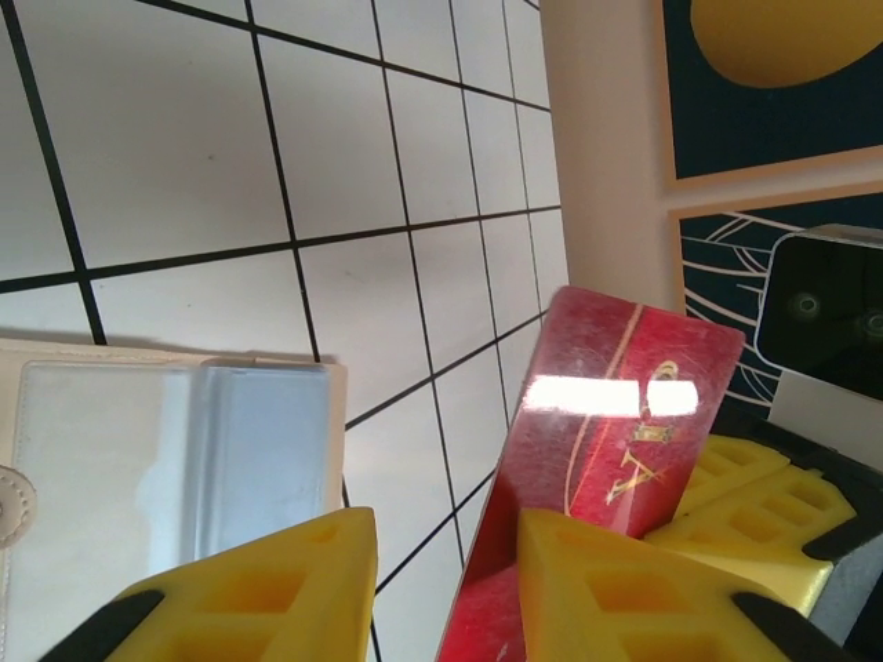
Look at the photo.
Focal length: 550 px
Does the red VIP credit card appear on the right-hand side relative to the gripper?
Answer:
Yes.
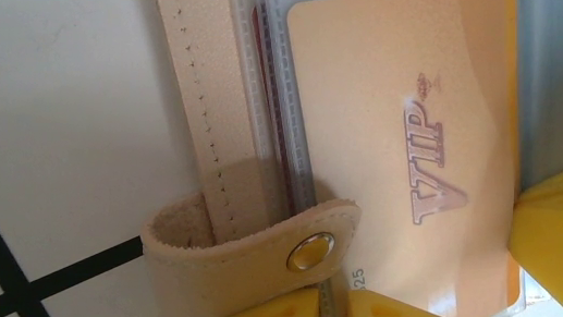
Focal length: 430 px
Does the tan-orange credit card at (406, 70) appear on the right-hand side relative to the gripper?
Answer:
Yes.
